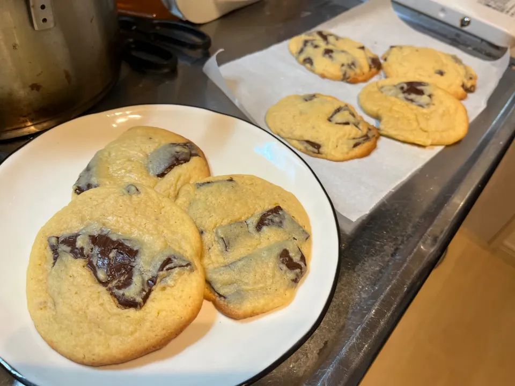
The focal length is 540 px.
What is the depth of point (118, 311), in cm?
26.6
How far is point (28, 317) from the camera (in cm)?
27.0
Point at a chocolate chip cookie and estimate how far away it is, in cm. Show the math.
Pixel: (115, 275)
Edge pixels: (48, 343), (181, 209)
Apparent span = sqrt((181 - 48)^2 + (343 - 209)^2) = 189 px
Physical span ≈ 9.5 cm
Depth = focal length * physical span / apparent span = 540 * 9.5 / 189 = 27.1 cm
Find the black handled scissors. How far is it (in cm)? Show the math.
Pixel: (159, 43)
Edge pixels: (124, 43), (210, 43)
Apparent span = 210 - 124 = 86 px
Physical span ≈ 7.2 cm
Depth = focal length * physical span / apparent span = 540 * 7.2 / 86 = 45.2 cm
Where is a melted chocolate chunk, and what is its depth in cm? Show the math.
Pixel: (116, 264)
Edge pixels: (48, 238), (192, 268)
Apparent span = sqrt((192 - 48)^2 + (268 - 238)^2) = 147 px
Physical span ≈ 7.4 cm
Depth = focal length * physical span / apparent span = 540 * 7.4 / 147 = 27.2 cm
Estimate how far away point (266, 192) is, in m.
0.332
